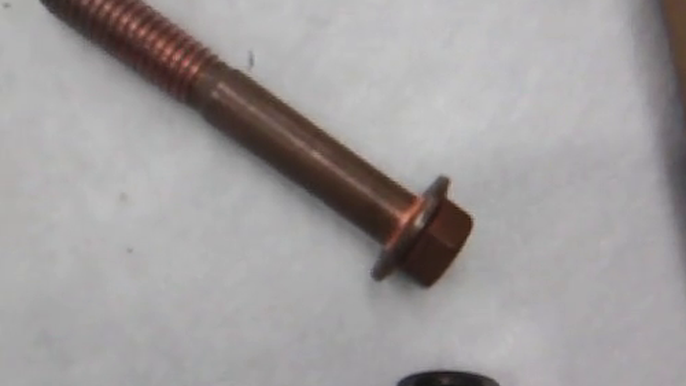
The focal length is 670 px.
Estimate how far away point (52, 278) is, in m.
0.11
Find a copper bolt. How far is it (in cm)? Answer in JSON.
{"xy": [257, 116], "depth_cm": 10.2}
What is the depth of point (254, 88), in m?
0.10
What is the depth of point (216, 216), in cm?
11.2
